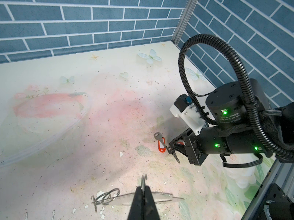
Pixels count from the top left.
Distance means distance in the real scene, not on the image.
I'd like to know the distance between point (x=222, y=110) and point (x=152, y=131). About 236 millimeters.
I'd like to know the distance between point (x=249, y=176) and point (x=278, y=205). About 85 millimeters.
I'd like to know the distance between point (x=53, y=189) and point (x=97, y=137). About 138 millimeters.
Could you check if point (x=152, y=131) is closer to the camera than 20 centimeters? No
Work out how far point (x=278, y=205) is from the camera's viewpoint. It's roughly 336 millimeters from the lens.
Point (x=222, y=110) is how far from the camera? Approximately 181 millimeters.
